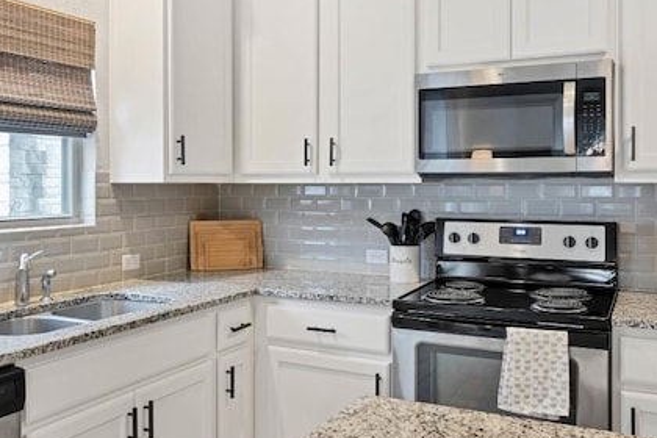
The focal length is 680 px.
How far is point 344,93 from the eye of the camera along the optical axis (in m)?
3.03

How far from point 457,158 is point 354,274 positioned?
33.5 inches

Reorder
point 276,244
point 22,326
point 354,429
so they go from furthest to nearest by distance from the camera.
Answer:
point 276,244 → point 22,326 → point 354,429

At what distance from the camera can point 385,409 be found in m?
1.33

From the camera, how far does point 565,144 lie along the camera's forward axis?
2561mm

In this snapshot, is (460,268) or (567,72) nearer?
(567,72)

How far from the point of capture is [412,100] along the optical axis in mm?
2888

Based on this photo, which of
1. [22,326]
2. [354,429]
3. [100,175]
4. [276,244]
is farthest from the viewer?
[276,244]

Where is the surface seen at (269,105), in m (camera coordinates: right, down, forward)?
(-0.28, -0.53, 3.19)

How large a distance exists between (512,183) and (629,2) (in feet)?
2.89

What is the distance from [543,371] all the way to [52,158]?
210 centimetres

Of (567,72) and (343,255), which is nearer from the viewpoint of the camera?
(567,72)

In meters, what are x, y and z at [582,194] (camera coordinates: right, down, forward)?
(1.08, -0.10, 2.91)

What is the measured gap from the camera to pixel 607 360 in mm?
2313

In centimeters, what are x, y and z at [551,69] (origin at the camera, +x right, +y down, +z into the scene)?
(85, -57, 261)

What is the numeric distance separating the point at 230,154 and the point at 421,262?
104cm

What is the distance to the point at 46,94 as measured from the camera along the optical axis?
2655mm

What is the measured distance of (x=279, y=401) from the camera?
2.89m

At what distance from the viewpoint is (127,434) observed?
88.4 inches

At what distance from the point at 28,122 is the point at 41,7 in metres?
0.47

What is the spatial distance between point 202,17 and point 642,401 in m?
2.31

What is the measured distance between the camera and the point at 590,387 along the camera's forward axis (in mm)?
2321

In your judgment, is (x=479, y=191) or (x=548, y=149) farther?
(x=479, y=191)
